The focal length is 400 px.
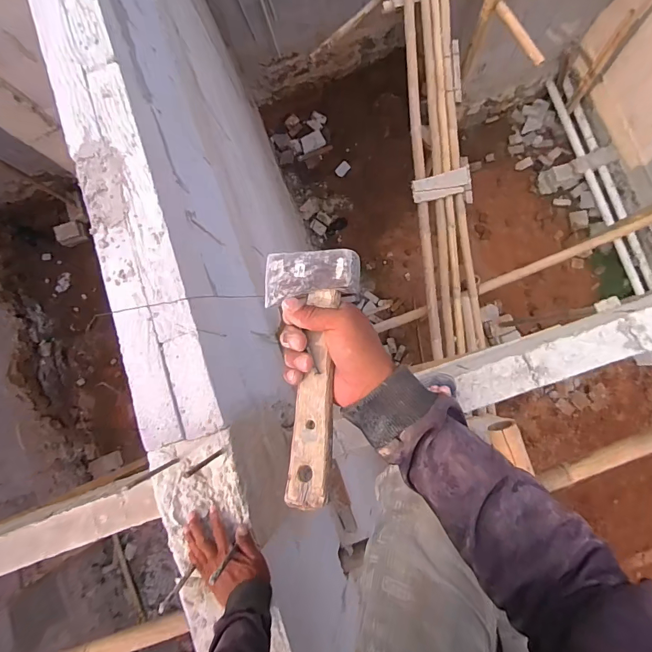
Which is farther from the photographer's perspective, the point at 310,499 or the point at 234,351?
the point at 234,351

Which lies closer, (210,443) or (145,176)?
(210,443)

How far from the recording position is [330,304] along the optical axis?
0.367 metres

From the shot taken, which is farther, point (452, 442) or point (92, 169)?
point (92, 169)

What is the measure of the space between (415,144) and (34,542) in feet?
8.624

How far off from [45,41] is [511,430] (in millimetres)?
1404

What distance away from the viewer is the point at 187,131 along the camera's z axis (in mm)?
1186

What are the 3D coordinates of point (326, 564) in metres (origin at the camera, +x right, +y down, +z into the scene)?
(0.001, 0.626, 1.021)

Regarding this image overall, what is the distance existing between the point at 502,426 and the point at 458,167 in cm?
192.9

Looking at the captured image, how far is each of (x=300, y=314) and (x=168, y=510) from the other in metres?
0.515

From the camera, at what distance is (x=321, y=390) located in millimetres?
351

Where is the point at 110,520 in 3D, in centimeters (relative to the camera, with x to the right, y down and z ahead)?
(-59.5, 53.8, 109.1)

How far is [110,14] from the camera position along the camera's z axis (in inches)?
34.71

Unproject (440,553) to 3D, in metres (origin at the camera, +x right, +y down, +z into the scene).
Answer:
(0.124, 0.247, 0.421)

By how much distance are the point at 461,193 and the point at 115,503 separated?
7.723ft

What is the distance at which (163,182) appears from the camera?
0.814 m

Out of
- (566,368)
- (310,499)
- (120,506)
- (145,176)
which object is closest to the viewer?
(310,499)

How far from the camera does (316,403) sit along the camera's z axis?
0.351 m

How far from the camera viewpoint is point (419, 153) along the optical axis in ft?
8.270

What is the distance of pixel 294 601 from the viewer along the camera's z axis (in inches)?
37.45

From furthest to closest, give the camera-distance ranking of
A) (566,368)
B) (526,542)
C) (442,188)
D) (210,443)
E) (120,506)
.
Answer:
(442,188) > (120,506) > (566,368) > (210,443) > (526,542)

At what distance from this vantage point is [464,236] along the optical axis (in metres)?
2.484

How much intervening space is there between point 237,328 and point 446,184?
2.047 metres
